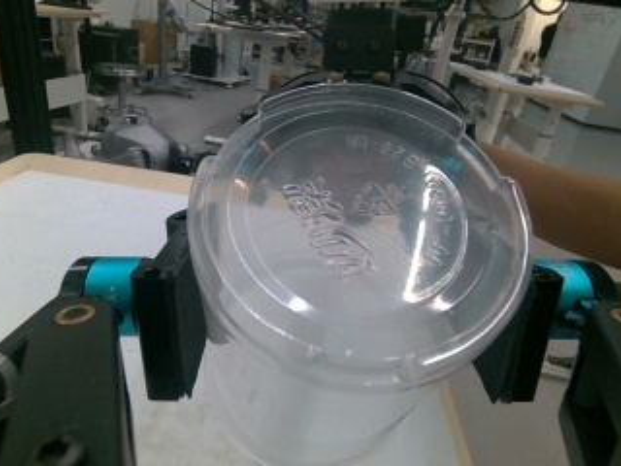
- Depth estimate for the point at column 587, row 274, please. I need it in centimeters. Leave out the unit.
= 8.8
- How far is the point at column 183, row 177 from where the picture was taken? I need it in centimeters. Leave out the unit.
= 64.6
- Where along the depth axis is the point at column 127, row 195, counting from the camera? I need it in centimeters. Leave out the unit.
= 53.0
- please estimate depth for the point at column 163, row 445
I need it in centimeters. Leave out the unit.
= 24.3
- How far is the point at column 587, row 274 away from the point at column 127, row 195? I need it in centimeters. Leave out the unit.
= 53.3
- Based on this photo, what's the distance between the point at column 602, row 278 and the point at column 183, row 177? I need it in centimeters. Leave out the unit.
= 62.2
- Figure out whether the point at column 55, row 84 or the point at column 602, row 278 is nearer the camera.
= point at column 602, row 278
